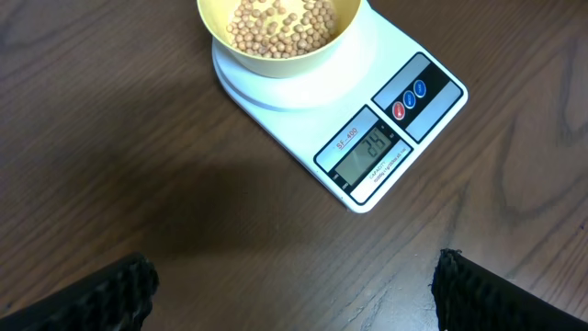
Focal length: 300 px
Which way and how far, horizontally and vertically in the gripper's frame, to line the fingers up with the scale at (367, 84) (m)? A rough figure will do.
0.06m to the right / 0.02m up
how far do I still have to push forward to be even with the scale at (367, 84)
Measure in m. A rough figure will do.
about 0.19m
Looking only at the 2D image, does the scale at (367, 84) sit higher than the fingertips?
yes
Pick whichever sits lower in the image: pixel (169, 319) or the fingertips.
pixel (169, 319)
